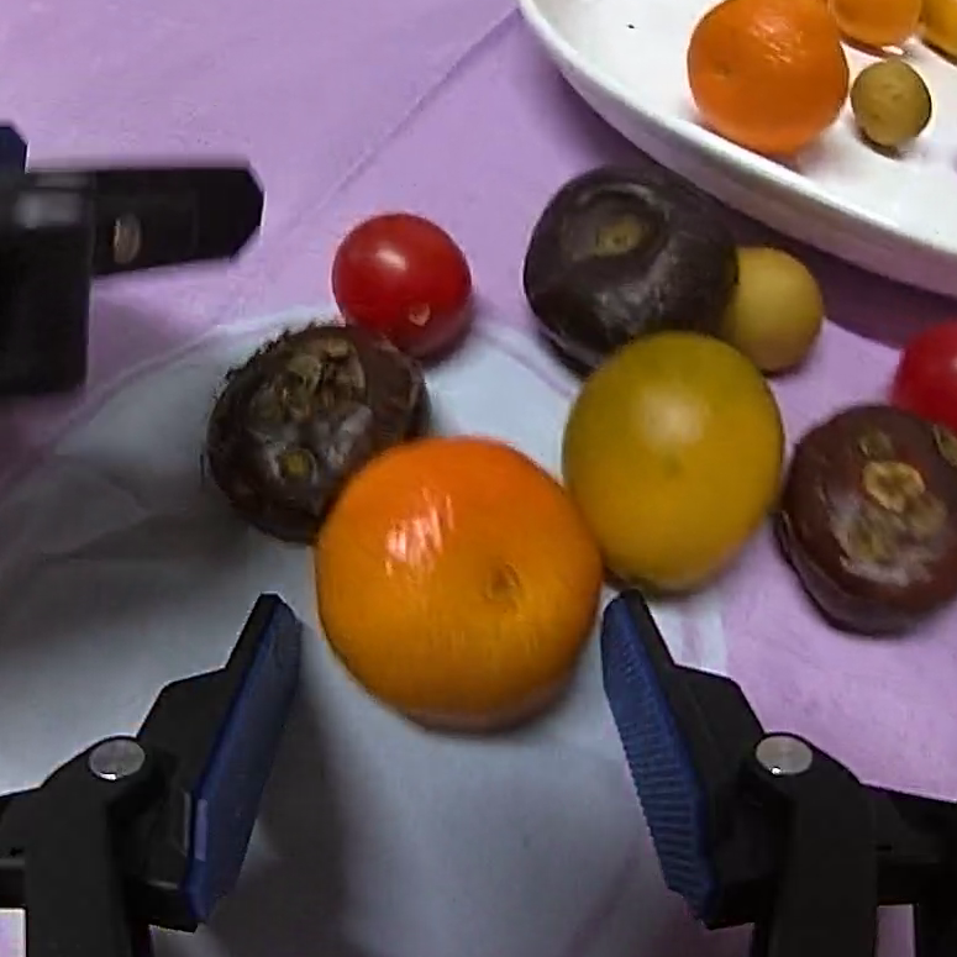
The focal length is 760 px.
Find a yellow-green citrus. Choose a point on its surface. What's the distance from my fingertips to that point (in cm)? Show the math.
Where the fingertips would meet: at (461, 630), depth ≈ 12.9 cm
Yellow-green citrus: at (672, 458), depth ≈ 11.0 cm
Ahead = object depth − fingertip depth = 11.0 − 12.9 = -1.9 cm
Right of the fingertips ≈ 3.1 cm
Down from the fingertips ≈ -3.1 cm
Total distance = √(ahead² + right² + down²) = √((-1.9)² + 3.1² + (-3.1)²) = 4.8 cm
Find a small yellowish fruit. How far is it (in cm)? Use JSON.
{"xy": [772, 306], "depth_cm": 14.5}
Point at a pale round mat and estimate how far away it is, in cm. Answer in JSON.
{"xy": [68, 600], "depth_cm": 13.1}
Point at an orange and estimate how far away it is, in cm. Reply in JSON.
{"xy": [459, 580], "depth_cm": 9.9}
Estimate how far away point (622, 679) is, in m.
0.105
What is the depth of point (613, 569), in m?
0.120
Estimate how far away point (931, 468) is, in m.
0.113
